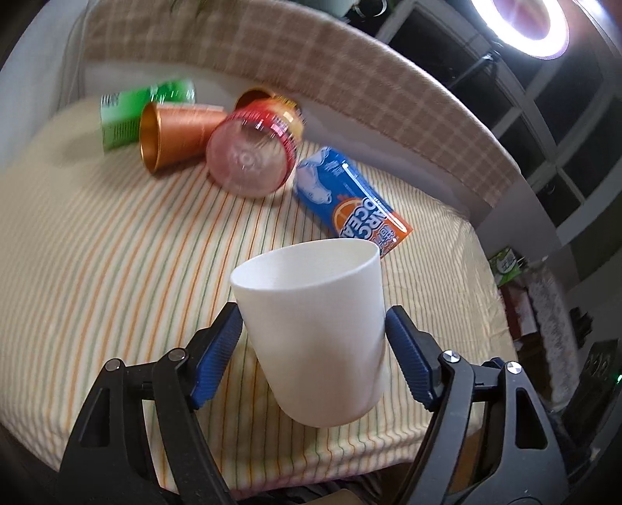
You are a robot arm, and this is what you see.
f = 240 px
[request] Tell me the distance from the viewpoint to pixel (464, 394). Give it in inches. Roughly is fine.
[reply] about 2 inches
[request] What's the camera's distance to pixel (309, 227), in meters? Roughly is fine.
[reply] about 0.25 meters
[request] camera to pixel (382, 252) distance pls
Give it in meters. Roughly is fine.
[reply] about 0.20 meters
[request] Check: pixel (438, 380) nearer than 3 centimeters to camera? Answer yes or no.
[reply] no
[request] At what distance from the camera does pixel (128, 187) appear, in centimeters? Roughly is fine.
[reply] about 17 centimeters
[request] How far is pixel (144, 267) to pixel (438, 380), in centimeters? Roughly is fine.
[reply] about 19 centimeters
